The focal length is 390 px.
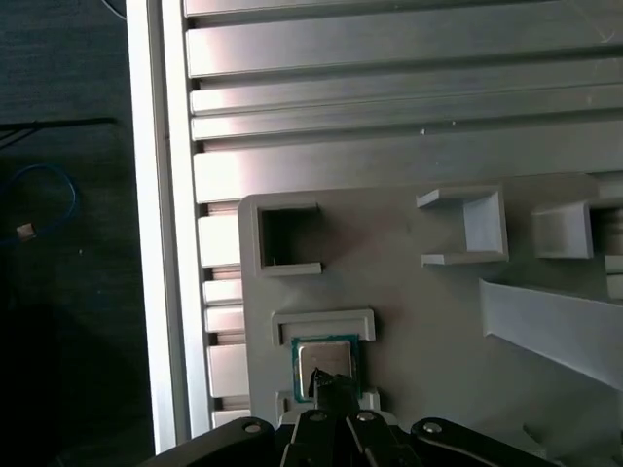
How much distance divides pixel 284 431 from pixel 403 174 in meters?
0.171

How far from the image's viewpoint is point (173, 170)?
238 millimetres

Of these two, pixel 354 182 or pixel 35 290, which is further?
pixel 35 290

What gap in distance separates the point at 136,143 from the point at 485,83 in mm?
221

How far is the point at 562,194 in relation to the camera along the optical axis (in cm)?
23.0

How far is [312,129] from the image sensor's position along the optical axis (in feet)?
0.782

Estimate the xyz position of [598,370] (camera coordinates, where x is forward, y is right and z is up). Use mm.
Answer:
(138, 104, -48)

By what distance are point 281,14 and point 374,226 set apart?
147 mm

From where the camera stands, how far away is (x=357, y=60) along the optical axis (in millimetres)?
239

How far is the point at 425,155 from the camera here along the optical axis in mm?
236

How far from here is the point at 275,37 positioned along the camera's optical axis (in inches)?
9.45

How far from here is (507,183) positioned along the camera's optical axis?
0.758 ft

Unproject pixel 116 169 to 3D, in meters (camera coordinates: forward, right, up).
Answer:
(1.099, -0.563, 0.197)

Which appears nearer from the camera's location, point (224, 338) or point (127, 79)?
point (224, 338)

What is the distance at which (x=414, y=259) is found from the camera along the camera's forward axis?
0.228 m

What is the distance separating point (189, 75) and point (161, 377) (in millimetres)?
188

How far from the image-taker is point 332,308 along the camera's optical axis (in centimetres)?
22.7

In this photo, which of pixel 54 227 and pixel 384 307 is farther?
pixel 54 227

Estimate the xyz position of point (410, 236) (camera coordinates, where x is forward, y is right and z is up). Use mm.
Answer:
(229, 58, 1)

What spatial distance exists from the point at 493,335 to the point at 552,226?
0.232 feet

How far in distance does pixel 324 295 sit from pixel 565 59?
0.212 metres
